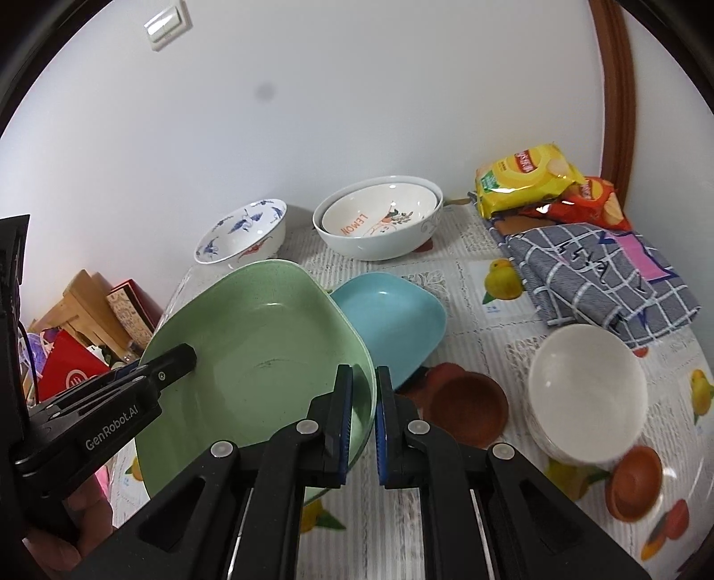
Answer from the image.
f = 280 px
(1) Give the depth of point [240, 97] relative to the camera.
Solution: It's 33.7 cm away.
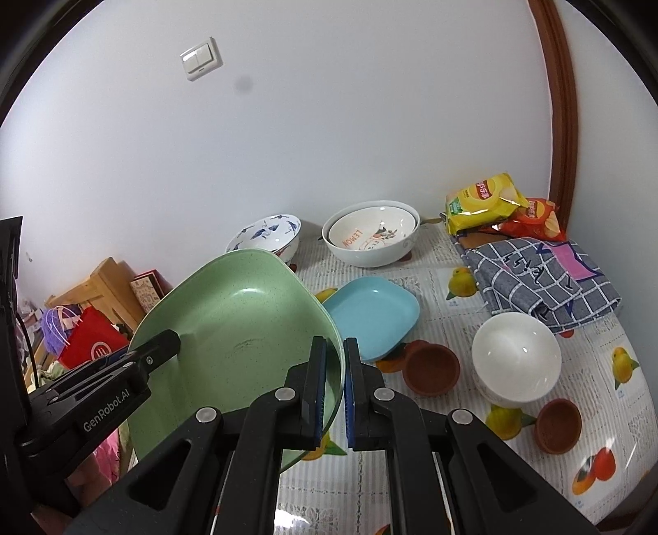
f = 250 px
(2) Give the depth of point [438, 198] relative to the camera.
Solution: It's 54.5 cm away.
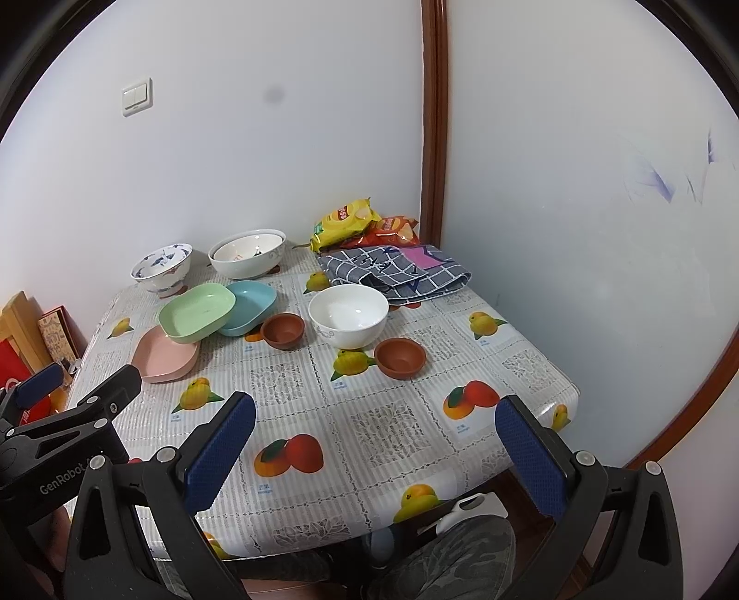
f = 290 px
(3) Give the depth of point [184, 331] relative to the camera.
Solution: It's 41.5 cm away.
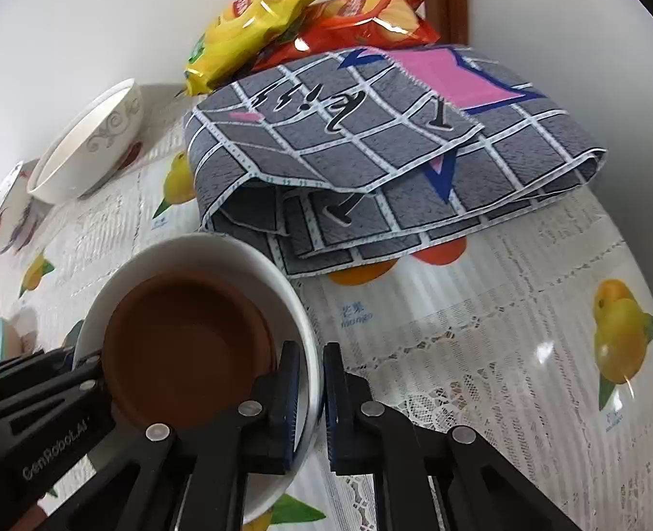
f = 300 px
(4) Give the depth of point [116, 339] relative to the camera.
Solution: It's 10.0 cm away.
